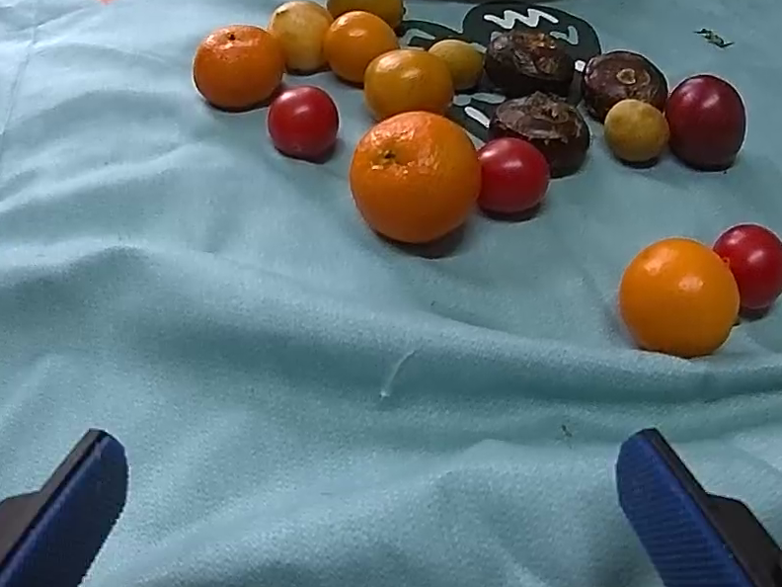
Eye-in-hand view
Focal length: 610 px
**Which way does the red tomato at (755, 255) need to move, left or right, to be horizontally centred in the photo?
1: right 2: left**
2

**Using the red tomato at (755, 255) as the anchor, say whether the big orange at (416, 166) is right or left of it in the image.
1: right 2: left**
2

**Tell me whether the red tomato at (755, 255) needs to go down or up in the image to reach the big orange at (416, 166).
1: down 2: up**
2

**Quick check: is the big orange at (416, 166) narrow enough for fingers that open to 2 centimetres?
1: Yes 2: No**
2

